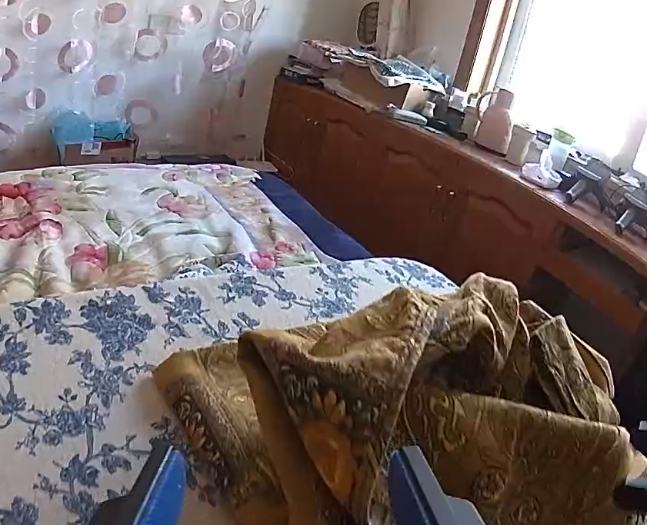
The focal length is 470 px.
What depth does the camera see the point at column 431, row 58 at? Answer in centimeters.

about 192.4 centimeters

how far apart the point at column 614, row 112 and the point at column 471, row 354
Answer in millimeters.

about 1708 millimeters

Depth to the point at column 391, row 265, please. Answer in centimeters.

about 48.4 centimeters

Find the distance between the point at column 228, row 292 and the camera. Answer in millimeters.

about 367 millimeters

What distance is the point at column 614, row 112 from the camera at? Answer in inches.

about 57.4 inches

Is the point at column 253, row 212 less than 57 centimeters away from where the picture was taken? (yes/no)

no

